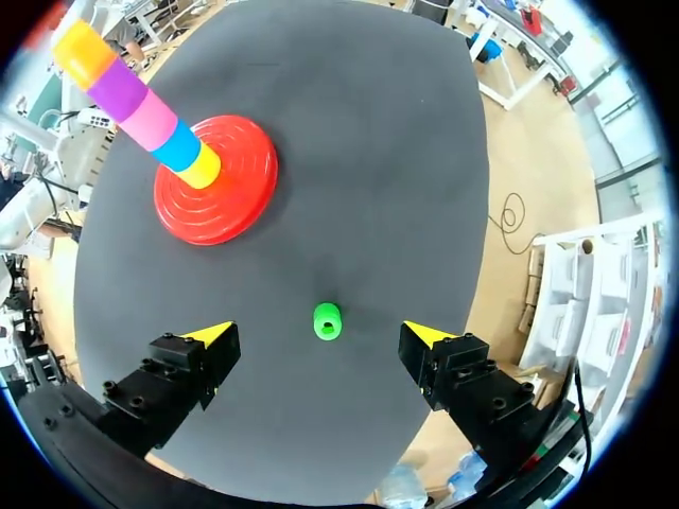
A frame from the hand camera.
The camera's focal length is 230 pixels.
### More than 40 cm between the camera and point (290, 120)? Write 1 for yes and 0 for no.
0

### More than 50 cm between the camera and point (333, 321)? Write 1 for yes and 0 for no.
0

### More than 26 cm between the camera and the green cylinder at (327, 321)? Write 1 for yes and 0 for no.
0

### More than 55 cm between the camera and point (387, 305)? Write 1 for yes and 0 for no.
0

### More than 50 cm between the camera and point (246, 260)? Write 1 for yes and 0 for no.
0

### More than 18 cm between the camera and point (290, 204)? Write 1 for yes and 0 for no.
1

